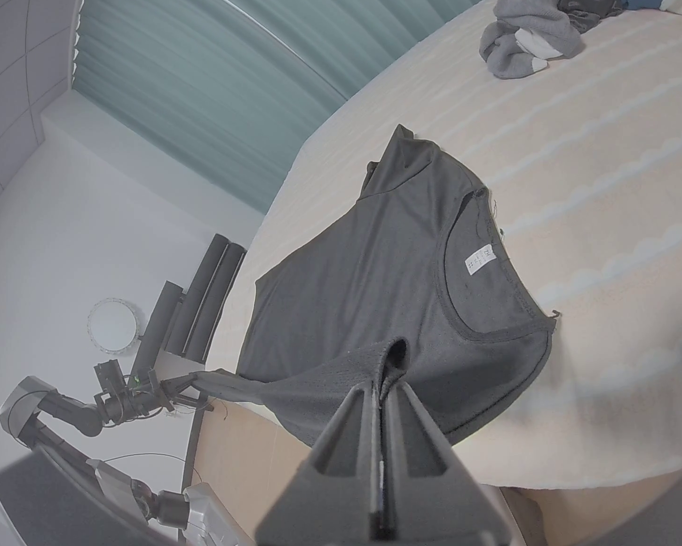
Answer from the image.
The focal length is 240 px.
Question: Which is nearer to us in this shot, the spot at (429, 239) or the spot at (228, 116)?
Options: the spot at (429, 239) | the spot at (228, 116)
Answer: the spot at (429, 239)

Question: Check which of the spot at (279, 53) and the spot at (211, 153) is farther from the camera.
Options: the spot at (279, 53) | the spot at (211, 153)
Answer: the spot at (211, 153)

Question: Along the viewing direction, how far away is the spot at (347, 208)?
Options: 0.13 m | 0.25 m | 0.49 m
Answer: 0.49 m

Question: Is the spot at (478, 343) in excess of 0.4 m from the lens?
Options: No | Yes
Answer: No

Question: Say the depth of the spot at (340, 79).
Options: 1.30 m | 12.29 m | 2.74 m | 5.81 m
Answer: 1.30 m

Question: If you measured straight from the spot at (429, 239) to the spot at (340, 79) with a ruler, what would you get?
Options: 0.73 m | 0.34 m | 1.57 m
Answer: 1.57 m

